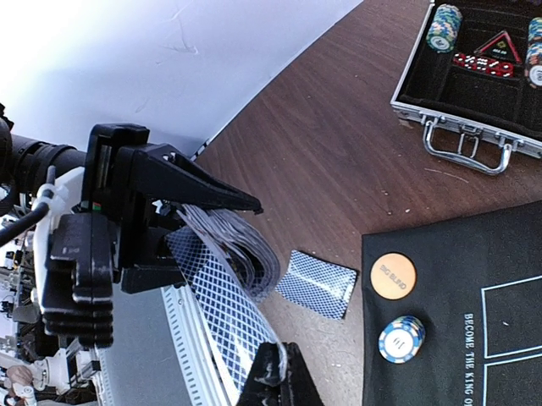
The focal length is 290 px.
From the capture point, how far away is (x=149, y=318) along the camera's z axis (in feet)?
1.67

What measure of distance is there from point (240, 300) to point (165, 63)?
1.701 ft

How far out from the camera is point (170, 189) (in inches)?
5.59

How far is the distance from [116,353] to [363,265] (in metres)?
0.62

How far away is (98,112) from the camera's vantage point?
0.49 metres

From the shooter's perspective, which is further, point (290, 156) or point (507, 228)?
point (290, 156)

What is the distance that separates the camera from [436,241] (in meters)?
0.26

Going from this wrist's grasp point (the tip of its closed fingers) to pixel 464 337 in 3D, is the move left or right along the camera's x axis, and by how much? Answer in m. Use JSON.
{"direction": "right", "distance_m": 0.183}

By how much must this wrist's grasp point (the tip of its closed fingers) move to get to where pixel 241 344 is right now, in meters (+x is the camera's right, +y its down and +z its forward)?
(-0.015, 0.003, 0.014)

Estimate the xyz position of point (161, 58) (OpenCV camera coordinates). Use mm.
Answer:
(-217, -272, 475)

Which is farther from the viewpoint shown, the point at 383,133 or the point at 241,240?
the point at 383,133

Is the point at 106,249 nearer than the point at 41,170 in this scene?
Yes

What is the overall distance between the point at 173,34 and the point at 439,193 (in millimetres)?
504

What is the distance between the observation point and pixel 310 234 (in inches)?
14.43

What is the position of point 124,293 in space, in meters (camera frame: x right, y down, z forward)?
(-0.363, 0.223, 0.603)

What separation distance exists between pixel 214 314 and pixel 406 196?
26.2 cm

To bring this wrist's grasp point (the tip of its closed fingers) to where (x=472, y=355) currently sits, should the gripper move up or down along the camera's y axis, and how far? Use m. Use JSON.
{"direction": "down", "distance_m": 0.095}

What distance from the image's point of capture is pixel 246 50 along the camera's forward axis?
52.7cm

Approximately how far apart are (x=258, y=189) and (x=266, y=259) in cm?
31.5

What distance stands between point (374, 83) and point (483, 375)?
393 mm

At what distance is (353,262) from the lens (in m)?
0.32

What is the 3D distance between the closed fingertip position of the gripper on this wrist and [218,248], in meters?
0.06

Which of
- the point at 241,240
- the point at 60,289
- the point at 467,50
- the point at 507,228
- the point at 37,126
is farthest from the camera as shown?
the point at 37,126

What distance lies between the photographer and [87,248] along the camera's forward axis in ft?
0.26

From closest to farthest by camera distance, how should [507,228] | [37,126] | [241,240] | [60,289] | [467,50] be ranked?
1. [60,289]
2. [241,240]
3. [507,228]
4. [467,50]
5. [37,126]

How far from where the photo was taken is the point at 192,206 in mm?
150

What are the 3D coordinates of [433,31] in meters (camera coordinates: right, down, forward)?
(0.209, -0.224, 0.295)
